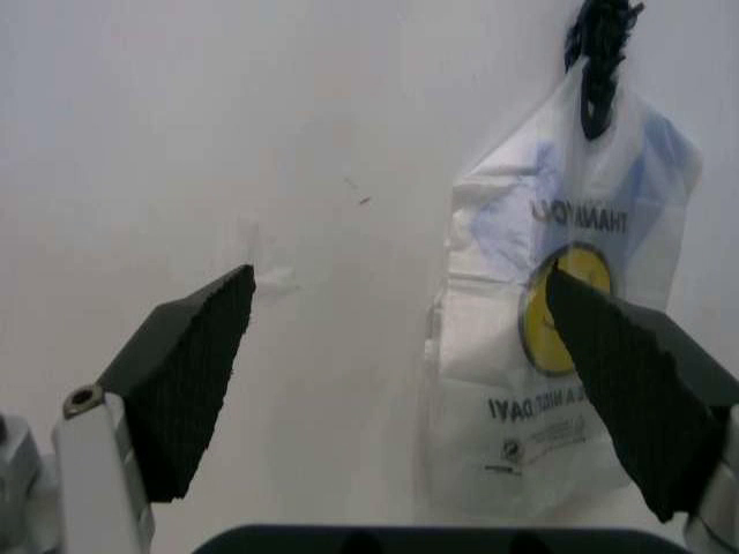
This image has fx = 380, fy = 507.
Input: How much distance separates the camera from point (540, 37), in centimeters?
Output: Looks like 39.5 centimeters.
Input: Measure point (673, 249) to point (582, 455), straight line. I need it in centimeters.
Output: Straight line: 22.0 centimeters.
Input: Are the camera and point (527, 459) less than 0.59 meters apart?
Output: Yes
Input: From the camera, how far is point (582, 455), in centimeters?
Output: 46.8 centimeters from the camera.
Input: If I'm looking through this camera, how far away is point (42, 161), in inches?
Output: Around 13.7 inches.
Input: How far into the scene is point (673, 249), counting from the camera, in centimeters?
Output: Looks like 45.6 centimeters.
